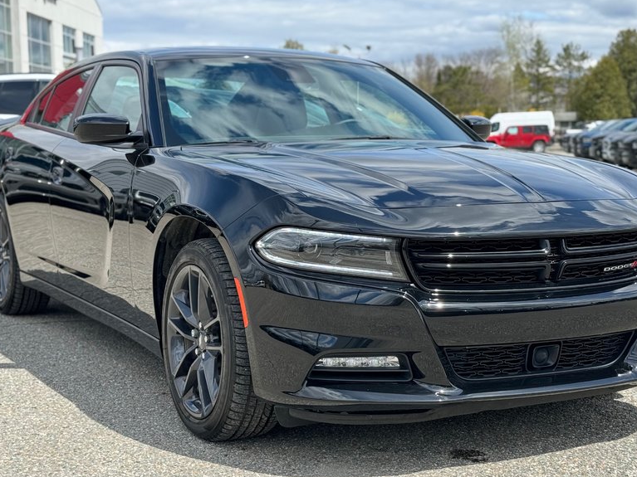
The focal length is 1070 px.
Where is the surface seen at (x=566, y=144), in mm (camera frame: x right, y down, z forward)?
(10010, -3783, 42859)

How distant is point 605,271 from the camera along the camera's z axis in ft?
12.2

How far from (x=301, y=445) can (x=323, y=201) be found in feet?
3.18

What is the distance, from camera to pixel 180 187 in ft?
13.6

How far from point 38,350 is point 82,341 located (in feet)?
0.99

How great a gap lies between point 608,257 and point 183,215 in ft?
5.15

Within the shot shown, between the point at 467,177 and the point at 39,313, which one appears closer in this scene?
the point at 467,177

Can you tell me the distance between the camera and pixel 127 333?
4.86 metres

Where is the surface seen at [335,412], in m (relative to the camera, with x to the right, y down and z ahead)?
(0.06, 0.58, 3.55)

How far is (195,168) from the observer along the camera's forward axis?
414 centimetres

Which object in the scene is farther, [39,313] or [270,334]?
[39,313]

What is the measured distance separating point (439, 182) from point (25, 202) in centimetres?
307

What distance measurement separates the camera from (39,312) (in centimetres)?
665

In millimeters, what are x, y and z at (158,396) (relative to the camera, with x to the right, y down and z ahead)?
(-703, 696, 4679)

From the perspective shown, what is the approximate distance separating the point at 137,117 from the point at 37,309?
7.01 ft

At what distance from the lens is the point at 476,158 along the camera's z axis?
429 centimetres

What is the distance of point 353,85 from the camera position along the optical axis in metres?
5.30

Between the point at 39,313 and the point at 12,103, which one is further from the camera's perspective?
the point at 12,103

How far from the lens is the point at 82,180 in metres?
5.13

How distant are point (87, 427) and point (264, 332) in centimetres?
110

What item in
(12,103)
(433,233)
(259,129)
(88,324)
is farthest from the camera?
(12,103)

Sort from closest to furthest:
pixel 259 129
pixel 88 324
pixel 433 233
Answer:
pixel 433 233 → pixel 259 129 → pixel 88 324

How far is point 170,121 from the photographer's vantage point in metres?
4.73
